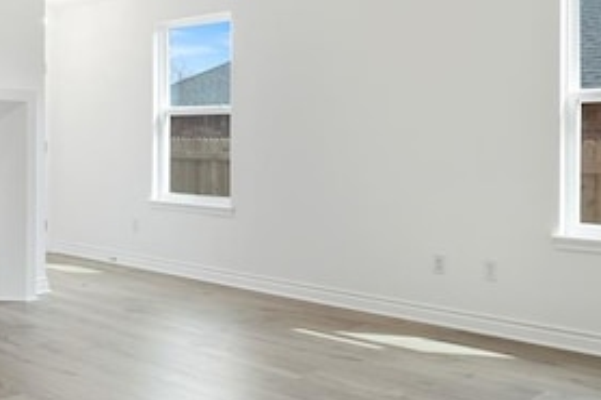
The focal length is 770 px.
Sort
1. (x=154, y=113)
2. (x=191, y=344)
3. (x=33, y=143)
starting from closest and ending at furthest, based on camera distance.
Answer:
1. (x=191, y=344)
2. (x=33, y=143)
3. (x=154, y=113)

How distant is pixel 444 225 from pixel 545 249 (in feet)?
2.01

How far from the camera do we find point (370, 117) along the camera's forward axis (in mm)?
5336

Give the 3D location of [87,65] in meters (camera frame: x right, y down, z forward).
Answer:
(-2.02, -1.27, 7.01)

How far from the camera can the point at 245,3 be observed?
5.90 meters

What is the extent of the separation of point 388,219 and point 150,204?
88.8 inches

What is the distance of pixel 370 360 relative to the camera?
13.8ft

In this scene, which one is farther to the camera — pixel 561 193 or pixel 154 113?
pixel 154 113

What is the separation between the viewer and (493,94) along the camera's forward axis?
483 cm

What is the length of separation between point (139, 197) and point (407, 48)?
2801mm

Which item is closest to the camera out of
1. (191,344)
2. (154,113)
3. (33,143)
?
(191,344)

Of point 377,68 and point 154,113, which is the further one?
point 154,113

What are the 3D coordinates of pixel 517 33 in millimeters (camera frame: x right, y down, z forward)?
(1236, -984, 4706)

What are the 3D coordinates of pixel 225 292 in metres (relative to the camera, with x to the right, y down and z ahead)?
(-0.57, 0.69, 5.82)

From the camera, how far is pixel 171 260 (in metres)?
6.49

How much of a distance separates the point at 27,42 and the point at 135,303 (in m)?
1.99

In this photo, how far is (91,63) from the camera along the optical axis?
6979 mm

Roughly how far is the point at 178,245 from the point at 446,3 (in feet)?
9.64

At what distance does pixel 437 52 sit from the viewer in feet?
16.4

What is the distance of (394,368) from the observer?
161 inches

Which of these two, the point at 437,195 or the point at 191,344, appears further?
the point at 437,195

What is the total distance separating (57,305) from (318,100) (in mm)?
2318

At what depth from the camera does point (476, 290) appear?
500cm
